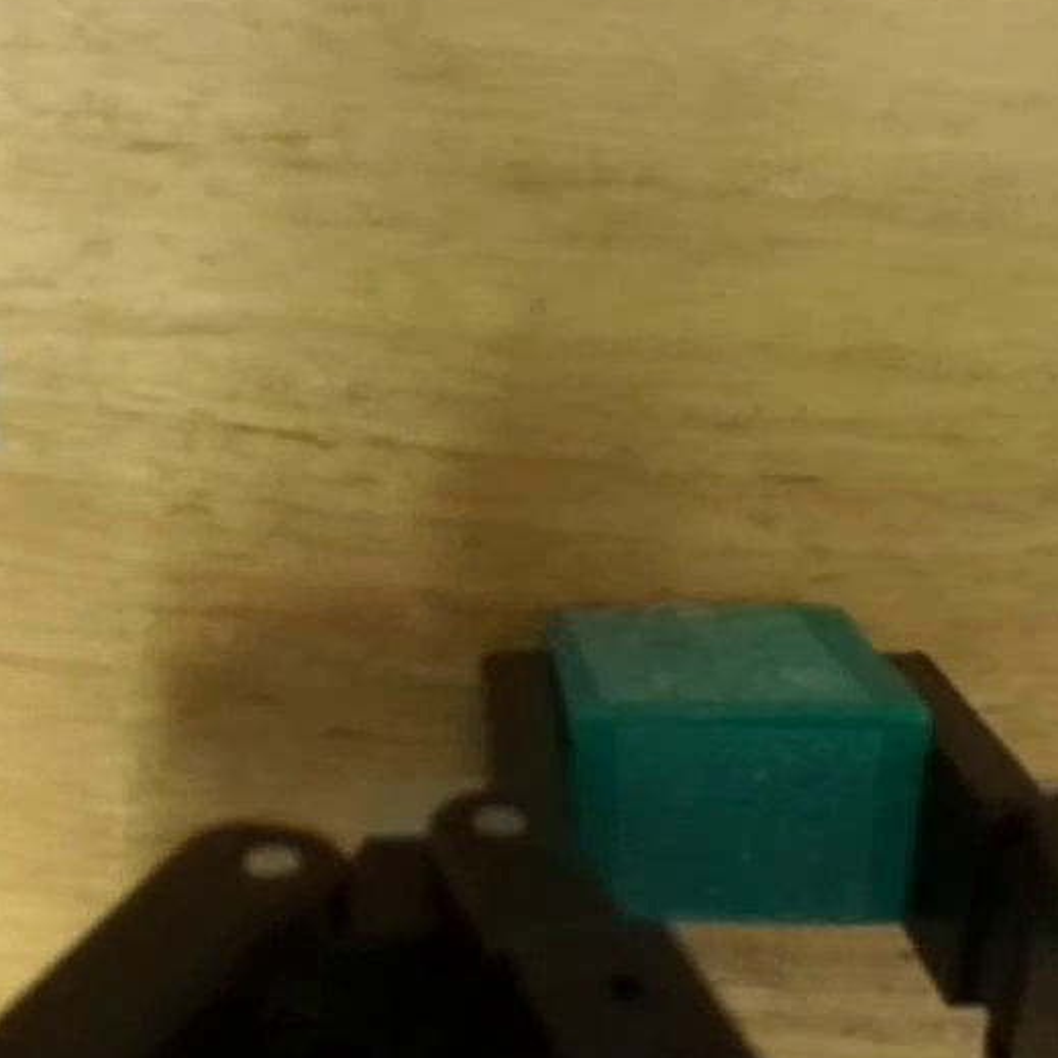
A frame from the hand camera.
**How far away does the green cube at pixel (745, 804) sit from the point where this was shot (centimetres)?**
14.3 centimetres

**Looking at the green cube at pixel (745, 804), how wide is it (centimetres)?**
3.5 centimetres

